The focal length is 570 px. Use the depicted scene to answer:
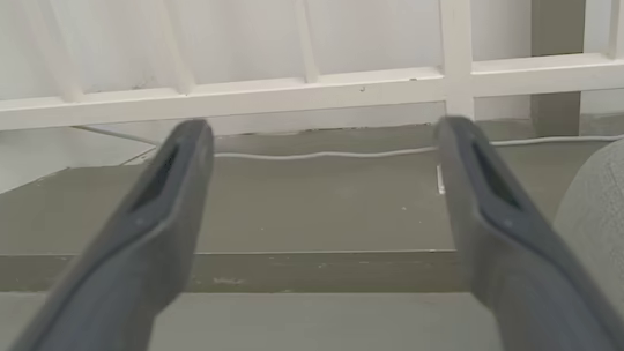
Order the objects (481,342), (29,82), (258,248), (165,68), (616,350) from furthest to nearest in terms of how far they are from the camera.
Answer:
(165,68) → (29,82) → (258,248) → (481,342) → (616,350)

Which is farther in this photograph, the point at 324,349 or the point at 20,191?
the point at 20,191

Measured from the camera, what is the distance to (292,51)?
1.013m

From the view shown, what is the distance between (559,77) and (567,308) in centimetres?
71.2

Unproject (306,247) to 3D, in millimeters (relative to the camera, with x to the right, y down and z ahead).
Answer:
(-6, 95, 775)

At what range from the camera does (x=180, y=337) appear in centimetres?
77.5

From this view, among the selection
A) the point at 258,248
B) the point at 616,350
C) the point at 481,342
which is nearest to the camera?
the point at 616,350

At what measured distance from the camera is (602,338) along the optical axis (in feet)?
0.230

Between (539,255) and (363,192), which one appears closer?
(539,255)

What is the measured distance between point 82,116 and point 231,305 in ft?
1.199

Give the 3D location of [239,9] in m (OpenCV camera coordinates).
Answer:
(-0.129, -0.297, 0.988)

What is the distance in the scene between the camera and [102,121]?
0.866 metres

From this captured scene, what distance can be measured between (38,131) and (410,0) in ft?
2.328

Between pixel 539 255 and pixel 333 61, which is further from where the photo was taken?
pixel 333 61

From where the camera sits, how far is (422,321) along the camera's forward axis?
73.3 cm

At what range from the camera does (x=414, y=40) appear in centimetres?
97.7

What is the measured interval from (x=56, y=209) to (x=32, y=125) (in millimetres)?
155

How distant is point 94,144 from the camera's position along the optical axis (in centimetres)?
106.3

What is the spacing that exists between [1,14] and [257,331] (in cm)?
65.7

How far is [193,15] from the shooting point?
1.004 metres

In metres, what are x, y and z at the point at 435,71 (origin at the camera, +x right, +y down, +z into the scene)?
(0.166, -0.139, 0.749)

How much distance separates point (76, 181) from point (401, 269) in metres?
0.618

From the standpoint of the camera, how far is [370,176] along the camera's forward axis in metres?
0.893
